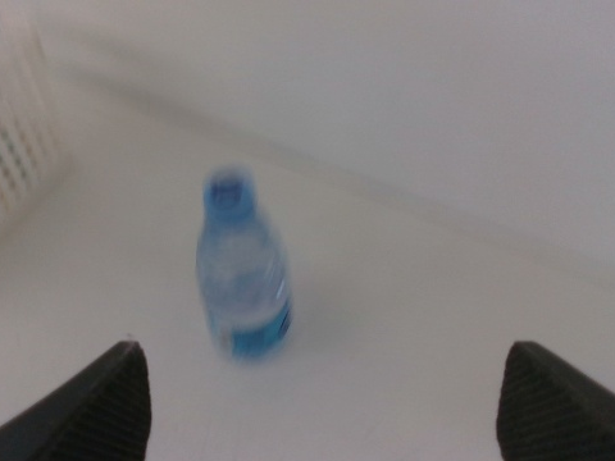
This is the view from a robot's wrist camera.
The photo places the point at <156, 320> at a depth of 503 mm.
Looking through the camera, the point at <328, 126> is about 542 mm away.
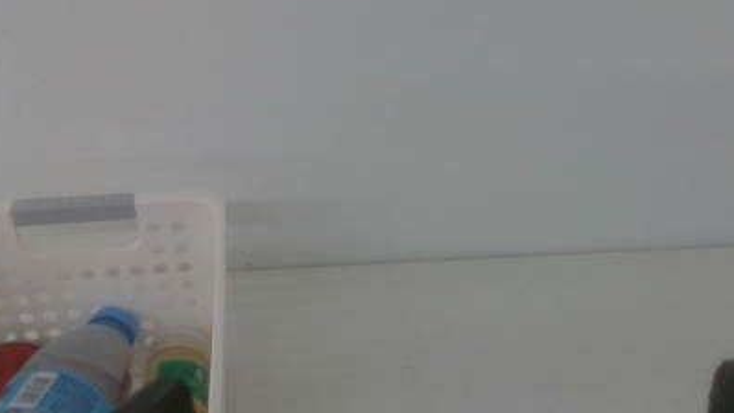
The photo places the point at <288, 369> at a depth of 614 mm.
Looking through the camera, the point at <421, 23> is about 569 mm away.
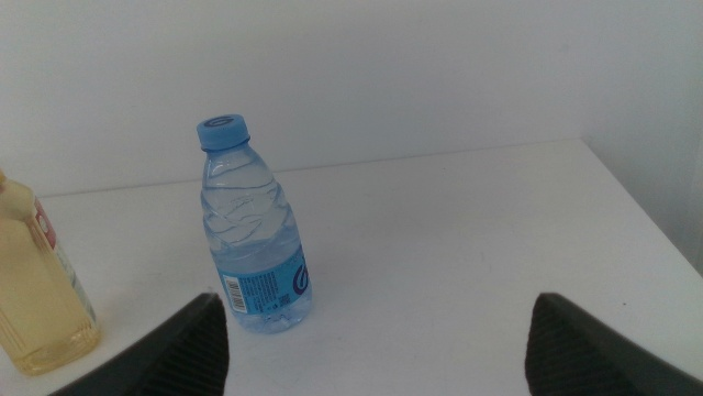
The photo places the tea bottle near <32, 297> at a depth of 359 mm.
Looking through the camera, the point at <588, 178> is about 541 mm away.
